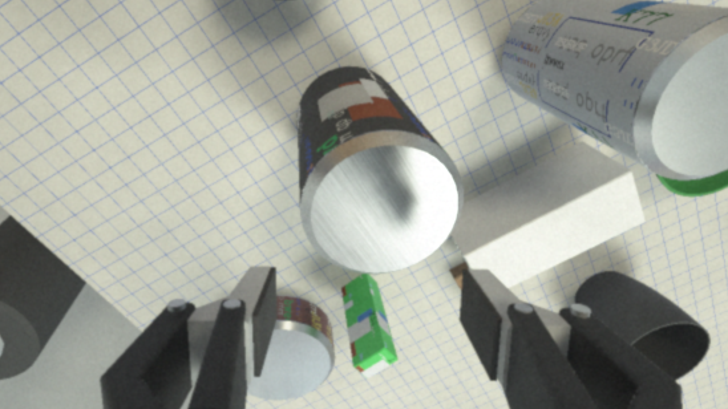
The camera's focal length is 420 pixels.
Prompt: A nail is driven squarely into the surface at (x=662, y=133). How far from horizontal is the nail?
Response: Approximately 90°.

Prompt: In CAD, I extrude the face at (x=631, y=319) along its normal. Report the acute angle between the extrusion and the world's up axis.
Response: Approximately 88°.

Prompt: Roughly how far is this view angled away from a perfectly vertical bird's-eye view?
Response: Approximately 32°.

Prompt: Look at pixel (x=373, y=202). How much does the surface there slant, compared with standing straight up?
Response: Approximately 90°.

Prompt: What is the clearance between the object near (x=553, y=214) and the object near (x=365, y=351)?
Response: Approximately 3 in.

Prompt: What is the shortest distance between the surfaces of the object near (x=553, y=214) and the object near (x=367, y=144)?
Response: Approximately 3 in.

